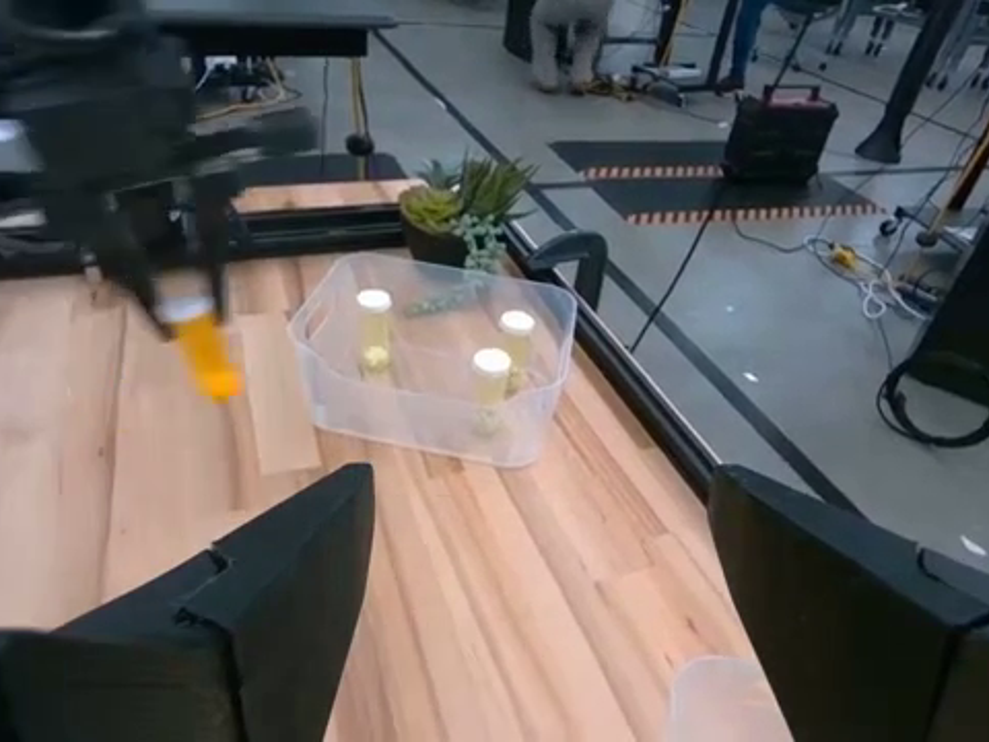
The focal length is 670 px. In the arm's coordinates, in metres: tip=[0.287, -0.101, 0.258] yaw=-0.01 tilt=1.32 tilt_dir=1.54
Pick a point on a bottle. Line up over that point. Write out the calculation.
Bottle: at (213, 369)
Where the gripper would land: below the picture
Error right in the picture: about -0.154 m
Error up in the picture: about 0.228 m
Picture right, in the arm's axes = (cos(yaw), sin(yaw)) = (cos(-0.01), sin(-0.01)) = (1.000, -0.010)
Picture up, in the arm's axes = (-sin(yaw), cos(yaw)) = (0.010, 1.000)
Move = error right * picture right + error up * picture up = -0.154 * (1.000, -0.010) + 0.228 * (0.010, 1.000) = (-0.152, 0.230) m
Target = tip + move = (0.287, -0.101) + (-0.152, 0.230) = (0.135, 0.129) m
Length of the move = sqrt((-0.152)^2 + 0.230^2) = 0.276 m
Lined up already (within 0.02 m)? 0.276 >= 0.02, so no
